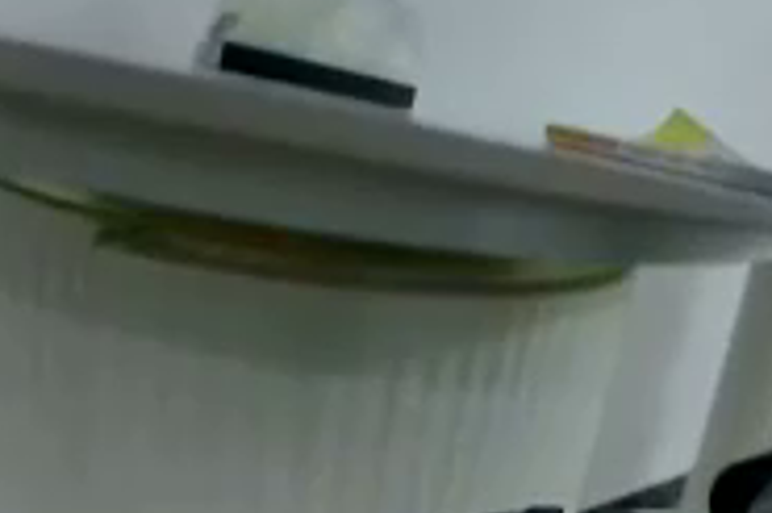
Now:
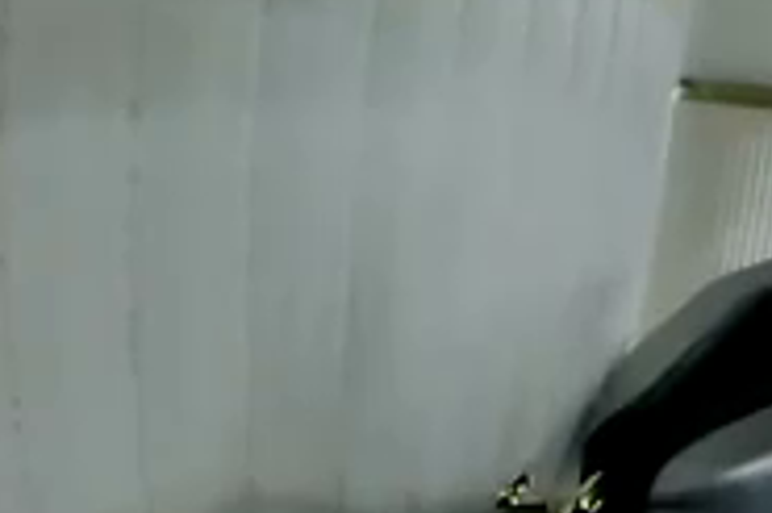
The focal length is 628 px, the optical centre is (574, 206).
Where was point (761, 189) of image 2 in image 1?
out of view
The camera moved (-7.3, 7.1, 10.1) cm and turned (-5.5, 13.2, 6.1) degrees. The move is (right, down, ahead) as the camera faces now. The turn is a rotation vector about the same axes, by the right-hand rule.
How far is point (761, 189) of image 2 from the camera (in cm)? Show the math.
In image 1: out of view, so can't triangulate
Estimated depth: about 69.4 cm
